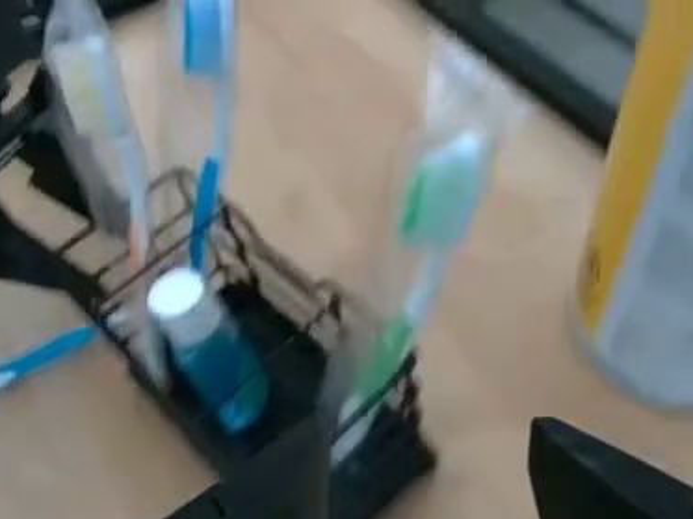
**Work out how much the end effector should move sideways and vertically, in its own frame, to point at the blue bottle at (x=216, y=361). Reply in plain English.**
You'd move 3.0 inches left and 1.7 inches down.

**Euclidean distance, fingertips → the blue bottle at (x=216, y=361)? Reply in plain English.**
Roughly 6.4 inches.

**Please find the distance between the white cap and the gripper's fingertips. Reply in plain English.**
Around 5.7 inches to the white cap.

